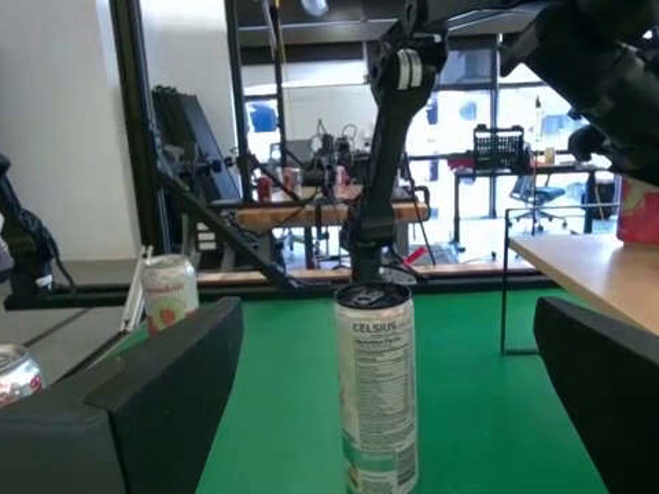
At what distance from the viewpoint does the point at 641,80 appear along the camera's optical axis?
0.997 ft

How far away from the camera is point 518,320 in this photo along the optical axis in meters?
0.668

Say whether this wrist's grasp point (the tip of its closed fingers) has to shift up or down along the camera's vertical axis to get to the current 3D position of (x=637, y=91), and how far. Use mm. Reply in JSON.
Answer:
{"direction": "up", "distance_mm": 131}

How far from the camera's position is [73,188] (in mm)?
3841

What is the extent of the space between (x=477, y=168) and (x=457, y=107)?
1.962ft

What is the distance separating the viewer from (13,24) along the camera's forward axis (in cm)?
358.9

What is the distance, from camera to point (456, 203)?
392.1 centimetres

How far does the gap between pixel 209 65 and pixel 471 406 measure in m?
4.083

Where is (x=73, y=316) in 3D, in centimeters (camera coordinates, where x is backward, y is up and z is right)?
(-83.4, -12.6, -46.3)

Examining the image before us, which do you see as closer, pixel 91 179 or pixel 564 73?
pixel 564 73

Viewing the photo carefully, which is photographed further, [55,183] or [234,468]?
[55,183]

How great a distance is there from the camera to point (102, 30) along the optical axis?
3575 mm

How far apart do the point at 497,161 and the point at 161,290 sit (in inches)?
148.29

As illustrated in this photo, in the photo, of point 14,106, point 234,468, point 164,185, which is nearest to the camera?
point 234,468

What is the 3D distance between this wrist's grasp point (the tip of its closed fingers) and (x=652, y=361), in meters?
0.053

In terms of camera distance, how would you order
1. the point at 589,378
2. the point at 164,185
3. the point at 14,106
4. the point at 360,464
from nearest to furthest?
the point at 589,378, the point at 360,464, the point at 164,185, the point at 14,106

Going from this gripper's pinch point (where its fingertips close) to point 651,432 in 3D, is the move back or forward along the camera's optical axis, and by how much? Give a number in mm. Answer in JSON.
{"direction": "back", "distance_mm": 40}

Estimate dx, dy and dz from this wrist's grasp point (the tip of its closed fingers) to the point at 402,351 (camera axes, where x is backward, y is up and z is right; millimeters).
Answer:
(-169, -47, 29)

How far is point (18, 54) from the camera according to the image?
3.640 metres

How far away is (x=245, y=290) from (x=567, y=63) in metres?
0.684

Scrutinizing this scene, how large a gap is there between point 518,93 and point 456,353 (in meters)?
3.923

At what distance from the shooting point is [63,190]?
3.852 metres

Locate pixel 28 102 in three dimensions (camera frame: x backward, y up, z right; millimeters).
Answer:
(-3721, 1167, -2423)

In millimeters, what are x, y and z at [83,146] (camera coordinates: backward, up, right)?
(-3762, 826, -2011)

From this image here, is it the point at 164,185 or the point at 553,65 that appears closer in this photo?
the point at 553,65

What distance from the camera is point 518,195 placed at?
3853 millimetres

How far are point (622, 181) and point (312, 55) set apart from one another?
13.659 feet
